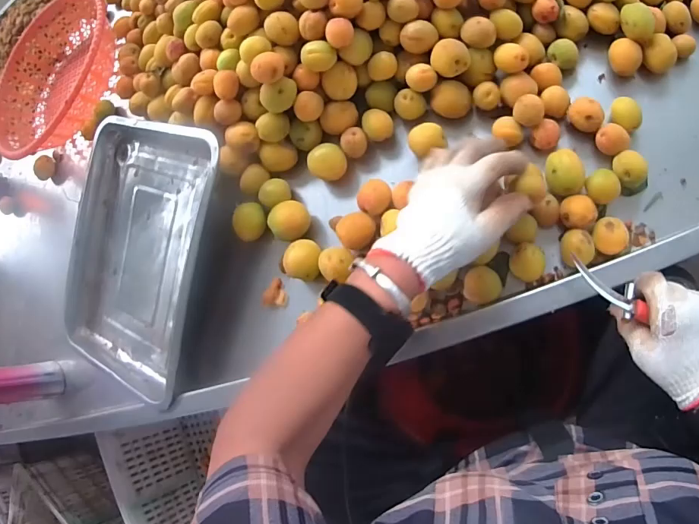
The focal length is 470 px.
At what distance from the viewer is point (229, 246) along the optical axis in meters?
0.607

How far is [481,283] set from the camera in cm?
46.0

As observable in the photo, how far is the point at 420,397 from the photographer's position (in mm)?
732

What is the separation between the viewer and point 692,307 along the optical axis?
0.310 meters

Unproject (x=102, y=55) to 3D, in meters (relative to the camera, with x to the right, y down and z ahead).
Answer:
(-0.413, -0.328, 0.629)

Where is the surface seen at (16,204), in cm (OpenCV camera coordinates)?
(-65.3, -10.2, 73.0)

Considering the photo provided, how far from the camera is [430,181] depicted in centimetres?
40.4

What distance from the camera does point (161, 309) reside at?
1.936 feet

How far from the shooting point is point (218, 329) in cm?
63.0

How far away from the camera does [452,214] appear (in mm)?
381

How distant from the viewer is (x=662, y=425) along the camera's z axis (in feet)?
1.102

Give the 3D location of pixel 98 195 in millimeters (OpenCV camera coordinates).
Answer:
(-379, -95, 620)
